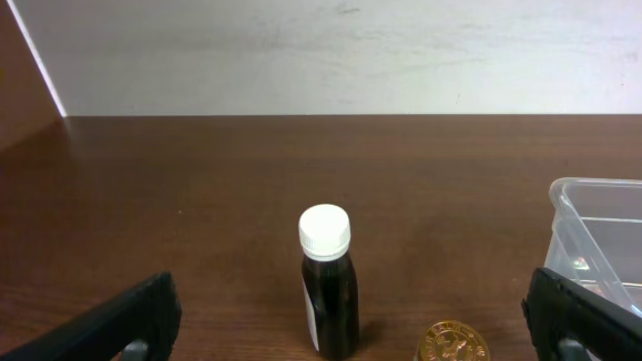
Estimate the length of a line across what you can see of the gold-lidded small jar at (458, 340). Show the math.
Actual span ≈ 3.7 cm
Opposite edges: (419, 340), (483, 340)
Apparent span = 483 - 419 = 64 px
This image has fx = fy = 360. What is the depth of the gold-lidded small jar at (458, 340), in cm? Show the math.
Depth = focal length * actual span / apparent span = 360 * 3.7 / 64 = 20.8 cm
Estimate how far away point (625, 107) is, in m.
0.603
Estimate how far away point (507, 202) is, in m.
0.406
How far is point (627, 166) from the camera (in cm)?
46.4
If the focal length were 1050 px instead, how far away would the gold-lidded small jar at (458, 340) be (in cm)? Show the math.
Depth = focal length * actual span / apparent span = 1050 * 3.7 / 64 = 60.7 cm
